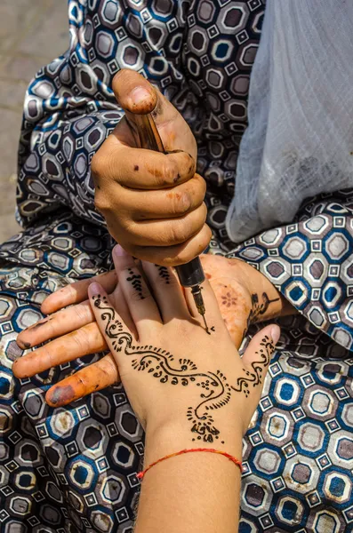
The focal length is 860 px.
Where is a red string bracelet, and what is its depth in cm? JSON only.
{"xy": [188, 451], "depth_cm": 48.0}
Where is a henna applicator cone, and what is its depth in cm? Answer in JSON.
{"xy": [194, 266], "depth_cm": 50.7}
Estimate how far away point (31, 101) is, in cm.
65.0
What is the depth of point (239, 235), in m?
0.644
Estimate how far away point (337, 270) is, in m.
0.580
